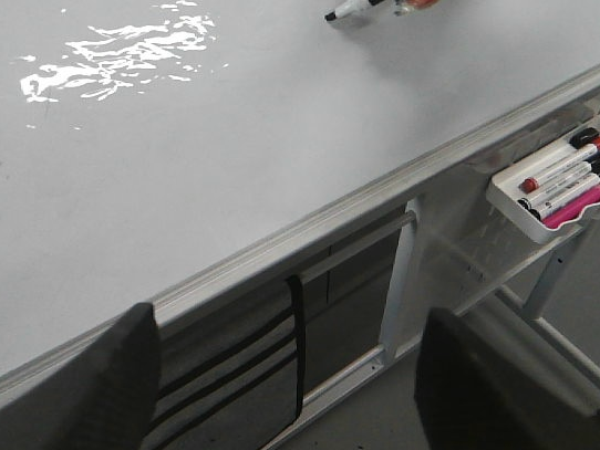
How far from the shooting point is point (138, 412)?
0.101 m

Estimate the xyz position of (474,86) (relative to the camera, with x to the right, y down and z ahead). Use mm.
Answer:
(133, -106, 415)

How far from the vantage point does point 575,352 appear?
1.129 metres

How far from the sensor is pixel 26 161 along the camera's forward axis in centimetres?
27.7

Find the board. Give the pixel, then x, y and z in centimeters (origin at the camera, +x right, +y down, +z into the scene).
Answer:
(120,45), at (-9.7, -9.7, 28.9)

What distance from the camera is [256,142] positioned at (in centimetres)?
33.8

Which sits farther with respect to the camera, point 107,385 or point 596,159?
point 596,159

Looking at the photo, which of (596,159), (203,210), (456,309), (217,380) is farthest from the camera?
(456,309)

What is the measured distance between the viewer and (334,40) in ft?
1.149

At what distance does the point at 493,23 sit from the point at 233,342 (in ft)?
1.065

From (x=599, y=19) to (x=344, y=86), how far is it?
0.266m

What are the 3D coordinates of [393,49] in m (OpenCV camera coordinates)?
(0.065, -0.122, 0.373)

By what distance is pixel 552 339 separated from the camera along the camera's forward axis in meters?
1.159

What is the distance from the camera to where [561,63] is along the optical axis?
1.501 feet

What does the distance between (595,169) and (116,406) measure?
633 millimetres

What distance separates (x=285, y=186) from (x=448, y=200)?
0.825ft

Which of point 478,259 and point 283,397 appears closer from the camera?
point 283,397

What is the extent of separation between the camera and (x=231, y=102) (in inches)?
12.81
